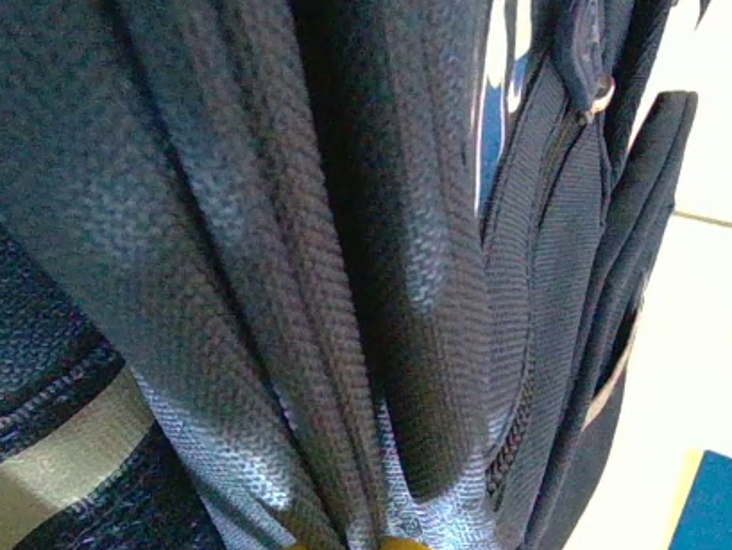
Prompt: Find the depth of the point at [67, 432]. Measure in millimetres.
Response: It's 93 millimetres away.

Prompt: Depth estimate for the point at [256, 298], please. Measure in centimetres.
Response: Close to 6.7 centimetres.

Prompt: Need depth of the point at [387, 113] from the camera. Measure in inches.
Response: Maybe 2.8 inches.

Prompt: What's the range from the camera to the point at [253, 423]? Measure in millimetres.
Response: Depth: 72 millimetres.

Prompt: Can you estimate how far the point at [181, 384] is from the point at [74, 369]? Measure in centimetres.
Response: It's about 3.1 centimetres.

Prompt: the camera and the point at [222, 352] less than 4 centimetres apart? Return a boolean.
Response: false

